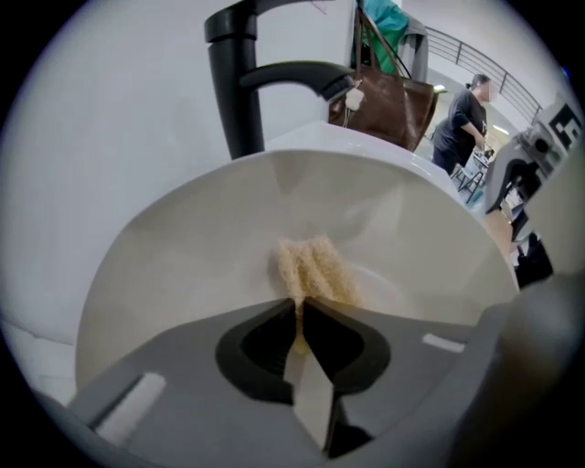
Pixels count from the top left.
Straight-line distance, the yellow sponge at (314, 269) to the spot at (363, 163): 10.4 cm.
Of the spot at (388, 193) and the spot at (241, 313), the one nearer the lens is the spot at (241, 313).
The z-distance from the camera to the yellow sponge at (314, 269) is 11.5 cm.
